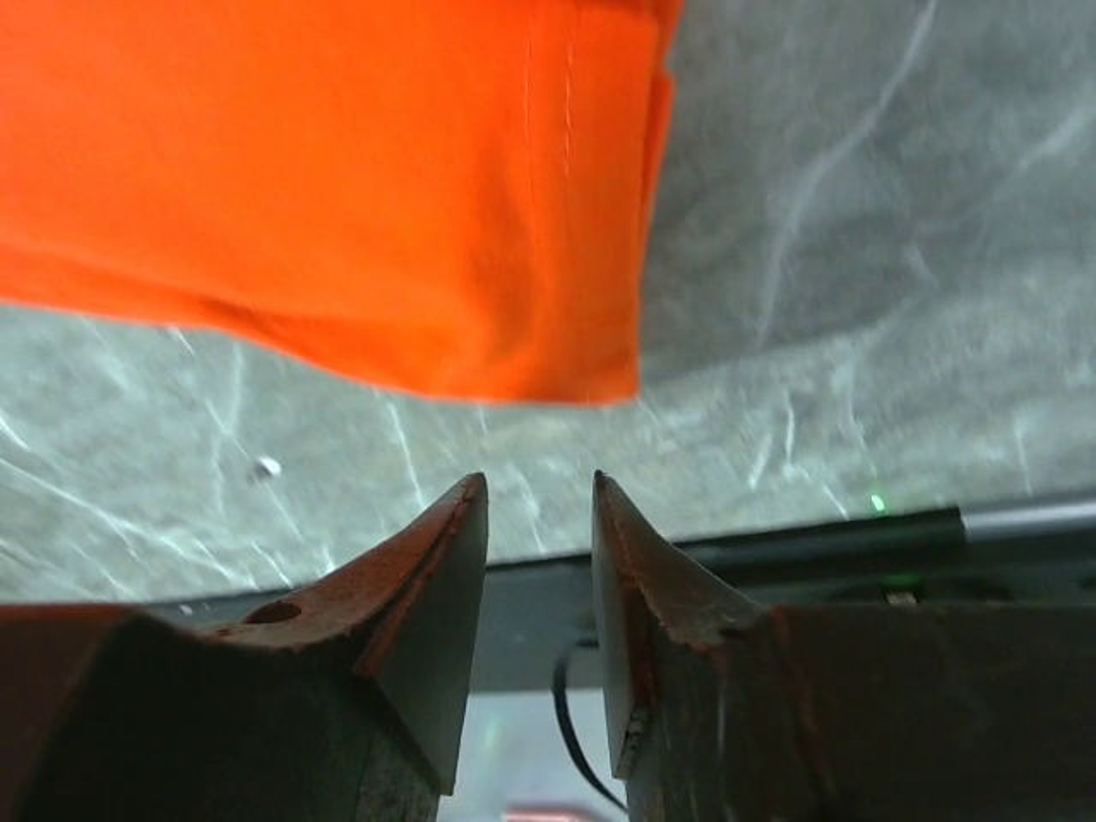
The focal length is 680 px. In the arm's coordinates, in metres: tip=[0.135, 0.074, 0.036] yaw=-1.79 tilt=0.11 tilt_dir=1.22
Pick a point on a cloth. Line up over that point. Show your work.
Cloth: pixel (394, 192)
Spot straight below the gripper: (554, 392)
Error right in the image ≈ -0.024 m
Error up in the image ≈ 0.064 m
Image right, in the arm's axes = (cos(yaw), sin(yaw)) = (cos(-1.79), sin(-1.79)) = (-0.217, -0.976)
Image up, in the arm's axes = (-sin(yaw), cos(yaw)) = (0.976, -0.217)
Move = error right × image right + error up × image up = -0.024 × (-0.217, -0.976) + 0.064 × (0.976, -0.217) = (0.068, 0.010) m
Goal = tip + move = (0.135, 0.074) + (0.068, 0.010) = (0.203, 0.084) m
Length of the move = √(0.068² + 0.010²) = 0.069 m
Lined up to begin with (within 0.02 m)? 0.069 ≥ 0.02, so no
